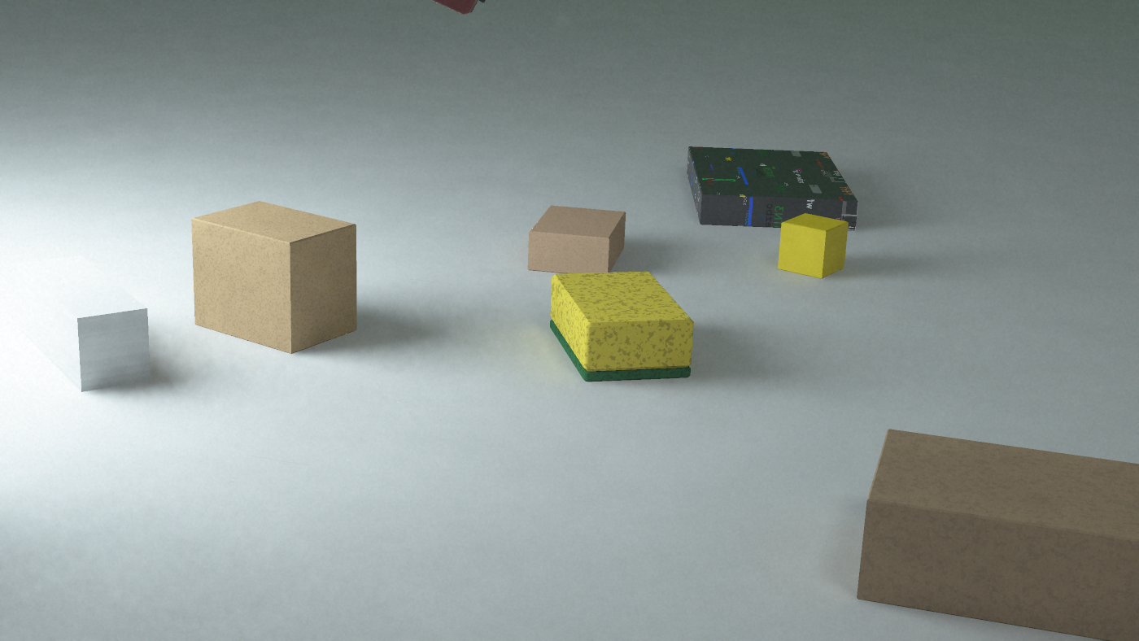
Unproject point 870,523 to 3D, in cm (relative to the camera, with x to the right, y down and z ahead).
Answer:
(12.7, 8.5, 69.8)

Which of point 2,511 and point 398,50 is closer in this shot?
point 2,511

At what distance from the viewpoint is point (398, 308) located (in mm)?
1061

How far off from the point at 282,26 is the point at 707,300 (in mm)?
1183

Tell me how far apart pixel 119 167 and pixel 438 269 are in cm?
38.6

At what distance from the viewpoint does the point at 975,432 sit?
2.949 ft

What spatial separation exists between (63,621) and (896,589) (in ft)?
1.13

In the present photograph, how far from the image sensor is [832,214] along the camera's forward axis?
1.28 meters

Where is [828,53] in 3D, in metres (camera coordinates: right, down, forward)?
(0.328, -0.338, 2.100)

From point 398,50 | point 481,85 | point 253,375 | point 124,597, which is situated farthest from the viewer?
point 398,50

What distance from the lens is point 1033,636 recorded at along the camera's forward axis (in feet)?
2.25

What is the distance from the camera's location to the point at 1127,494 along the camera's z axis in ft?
2.33

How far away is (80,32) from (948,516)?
1.59m

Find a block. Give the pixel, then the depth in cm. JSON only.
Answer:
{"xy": [813, 246], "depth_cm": 115.7}

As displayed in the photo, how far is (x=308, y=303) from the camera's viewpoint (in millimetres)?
975

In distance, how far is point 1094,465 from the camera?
739 mm

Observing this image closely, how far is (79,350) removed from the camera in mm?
895

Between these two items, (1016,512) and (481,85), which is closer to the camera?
(1016,512)
